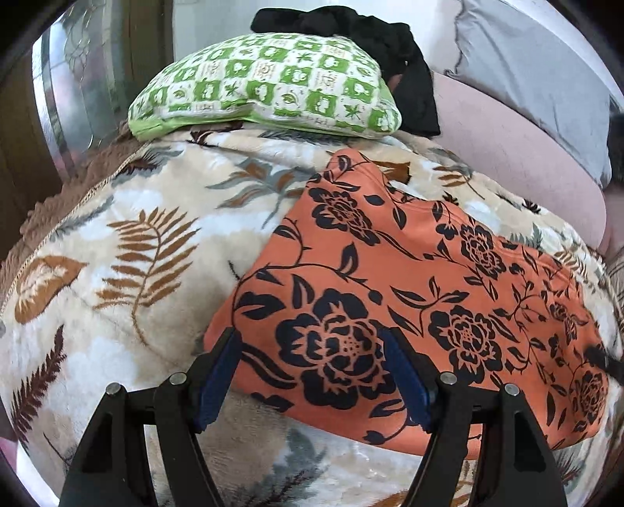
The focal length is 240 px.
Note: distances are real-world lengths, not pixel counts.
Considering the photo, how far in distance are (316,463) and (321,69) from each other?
44.6cm

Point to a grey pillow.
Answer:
[538,74]

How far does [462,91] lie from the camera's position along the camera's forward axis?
330 mm

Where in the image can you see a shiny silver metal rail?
[44,107]

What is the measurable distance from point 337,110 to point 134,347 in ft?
1.23

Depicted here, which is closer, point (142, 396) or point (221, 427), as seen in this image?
point (142, 396)

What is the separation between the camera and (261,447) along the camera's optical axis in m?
0.12

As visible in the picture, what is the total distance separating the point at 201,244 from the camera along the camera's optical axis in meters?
0.21

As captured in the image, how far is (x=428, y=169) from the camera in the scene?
1.146 ft

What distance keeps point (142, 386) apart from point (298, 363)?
114 millimetres

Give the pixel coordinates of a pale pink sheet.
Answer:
(518, 148)

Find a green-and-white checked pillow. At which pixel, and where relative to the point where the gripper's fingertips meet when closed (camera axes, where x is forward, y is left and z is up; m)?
(269, 86), offset (0.147, 0.062, 0.305)

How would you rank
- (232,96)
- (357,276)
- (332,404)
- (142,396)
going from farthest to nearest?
(232,96) → (357,276) → (332,404) → (142,396)

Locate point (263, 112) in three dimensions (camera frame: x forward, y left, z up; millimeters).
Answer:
(314, 74, 245)

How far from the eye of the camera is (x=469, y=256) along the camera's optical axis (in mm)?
215

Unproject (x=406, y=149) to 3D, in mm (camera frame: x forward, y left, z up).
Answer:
(380, -178, 221)

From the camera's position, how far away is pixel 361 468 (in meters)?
0.11

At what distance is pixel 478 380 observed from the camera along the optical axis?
123mm

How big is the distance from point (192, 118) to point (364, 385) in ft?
1.43

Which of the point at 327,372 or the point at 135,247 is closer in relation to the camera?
the point at 327,372

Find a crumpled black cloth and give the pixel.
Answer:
(389, 51)

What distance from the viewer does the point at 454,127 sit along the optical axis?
34.8 centimetres
